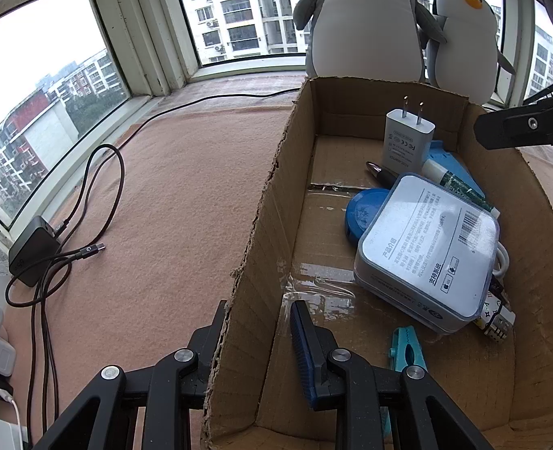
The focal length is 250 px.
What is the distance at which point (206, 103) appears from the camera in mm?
354

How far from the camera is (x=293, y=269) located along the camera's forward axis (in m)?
0.15

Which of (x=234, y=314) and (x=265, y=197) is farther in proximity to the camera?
(x=265, y=197)

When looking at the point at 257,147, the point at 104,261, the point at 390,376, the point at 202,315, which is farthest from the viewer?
the point at 257,147

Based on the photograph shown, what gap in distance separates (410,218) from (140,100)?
508 mm

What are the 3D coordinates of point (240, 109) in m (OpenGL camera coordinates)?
(-0.048, 0.157, -0.311)

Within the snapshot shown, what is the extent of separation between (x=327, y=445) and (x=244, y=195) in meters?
0.18

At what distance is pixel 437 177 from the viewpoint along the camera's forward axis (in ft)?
0.50

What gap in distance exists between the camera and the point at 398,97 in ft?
0.62

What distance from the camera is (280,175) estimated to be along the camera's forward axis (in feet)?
0.41

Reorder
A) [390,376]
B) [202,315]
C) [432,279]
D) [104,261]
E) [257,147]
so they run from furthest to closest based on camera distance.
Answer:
[257,147], [104,261], [202,315], [432,279], [390,376]

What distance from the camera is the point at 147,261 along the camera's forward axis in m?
0.17

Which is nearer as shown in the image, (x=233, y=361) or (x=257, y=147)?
(x=233, y=361)

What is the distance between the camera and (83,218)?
0.22 meters

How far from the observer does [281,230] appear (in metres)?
0.13

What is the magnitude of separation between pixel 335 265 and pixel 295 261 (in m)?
0.02

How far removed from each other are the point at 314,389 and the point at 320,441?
0.176 feet

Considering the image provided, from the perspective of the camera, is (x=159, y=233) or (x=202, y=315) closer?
(x=202, y=315)

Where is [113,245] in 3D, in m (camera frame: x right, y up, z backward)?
(-0.144, -0.016, -0.186)

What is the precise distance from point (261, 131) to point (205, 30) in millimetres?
355

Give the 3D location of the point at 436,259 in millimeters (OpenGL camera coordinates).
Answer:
(75, -14, -98)

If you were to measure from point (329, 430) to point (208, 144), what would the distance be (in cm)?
27.6

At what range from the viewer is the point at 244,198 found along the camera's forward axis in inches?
7.78
